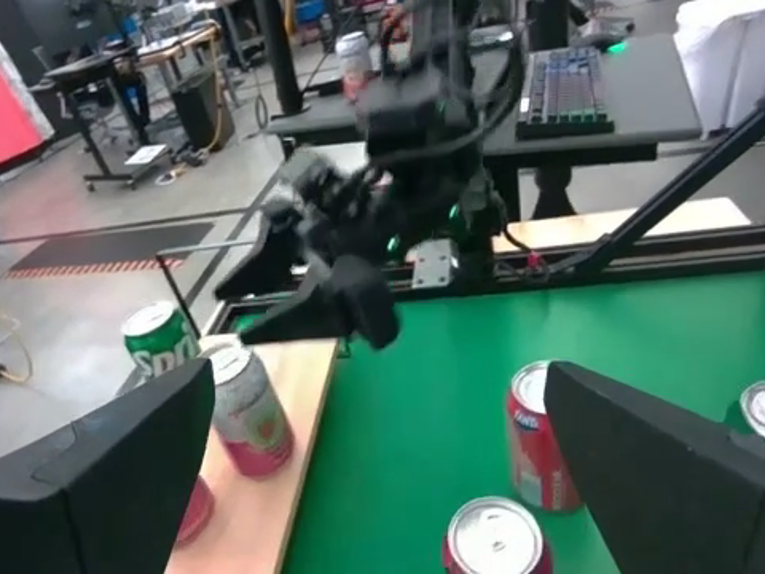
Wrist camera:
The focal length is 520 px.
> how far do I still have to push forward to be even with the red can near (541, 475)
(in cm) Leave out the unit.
23.4
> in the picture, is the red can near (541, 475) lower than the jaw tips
Yep.
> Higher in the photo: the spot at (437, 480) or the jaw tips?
The jaw tips.
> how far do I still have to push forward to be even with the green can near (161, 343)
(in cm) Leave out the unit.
36.4
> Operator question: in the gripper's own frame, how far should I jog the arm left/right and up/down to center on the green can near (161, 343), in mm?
left: 182 and down: 167
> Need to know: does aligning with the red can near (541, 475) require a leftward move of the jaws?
Nope.
